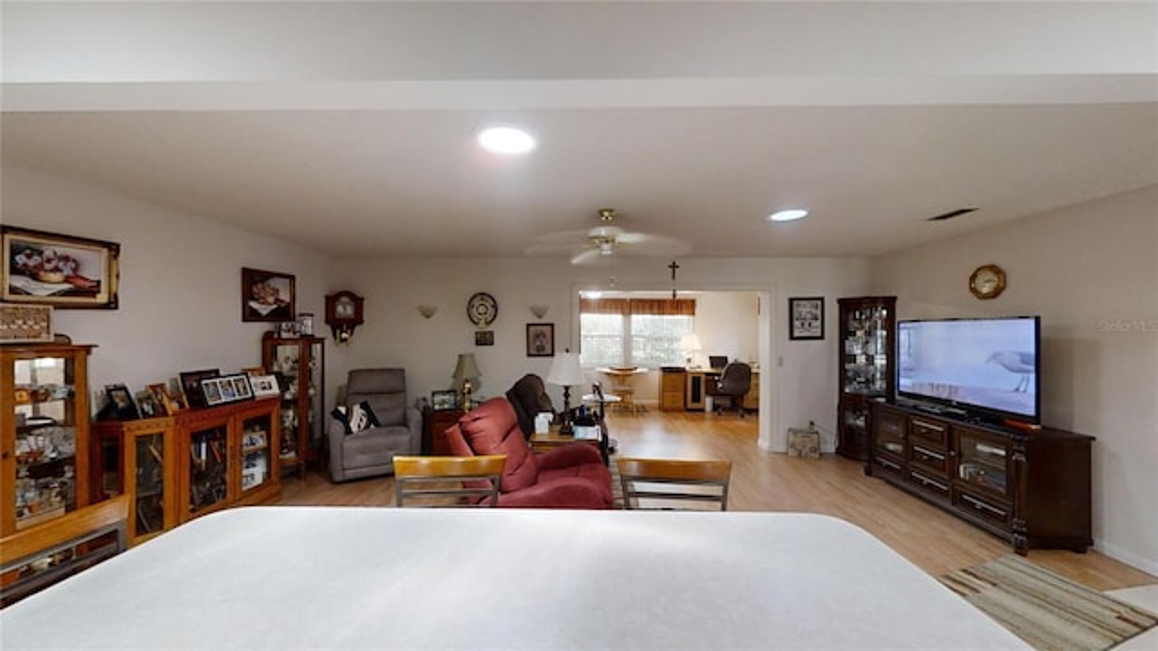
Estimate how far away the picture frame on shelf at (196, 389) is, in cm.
324.3
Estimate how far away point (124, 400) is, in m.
2.760
